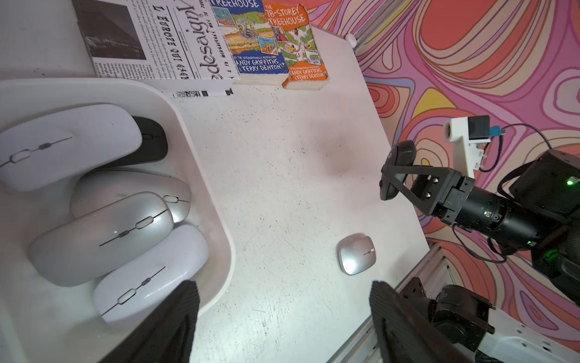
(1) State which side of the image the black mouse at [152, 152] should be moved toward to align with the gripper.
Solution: right
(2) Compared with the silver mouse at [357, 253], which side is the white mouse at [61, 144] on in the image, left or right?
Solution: left
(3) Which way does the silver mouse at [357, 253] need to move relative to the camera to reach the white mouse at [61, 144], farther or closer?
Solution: closer
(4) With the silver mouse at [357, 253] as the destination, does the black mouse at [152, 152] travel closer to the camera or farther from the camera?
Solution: farther
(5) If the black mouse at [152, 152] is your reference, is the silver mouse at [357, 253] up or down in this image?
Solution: down
